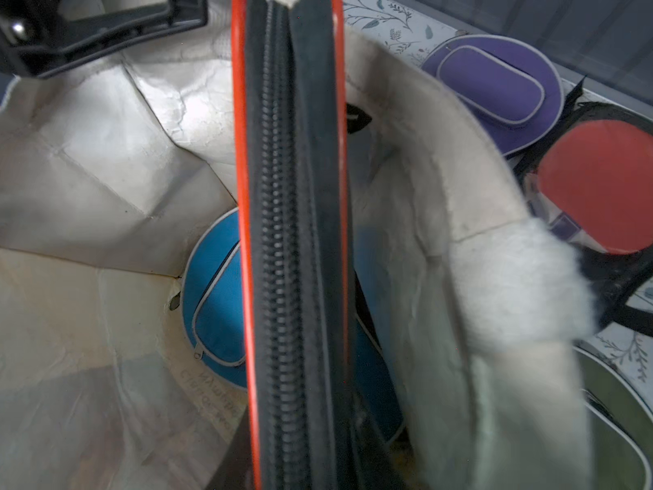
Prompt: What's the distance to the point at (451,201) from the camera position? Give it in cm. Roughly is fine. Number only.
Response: 9

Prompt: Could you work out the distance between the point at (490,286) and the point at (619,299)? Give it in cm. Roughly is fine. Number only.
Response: 35

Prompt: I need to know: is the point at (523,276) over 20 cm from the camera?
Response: No.

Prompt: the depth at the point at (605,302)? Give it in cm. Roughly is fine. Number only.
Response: 31

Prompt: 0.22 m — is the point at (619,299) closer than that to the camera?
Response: No.

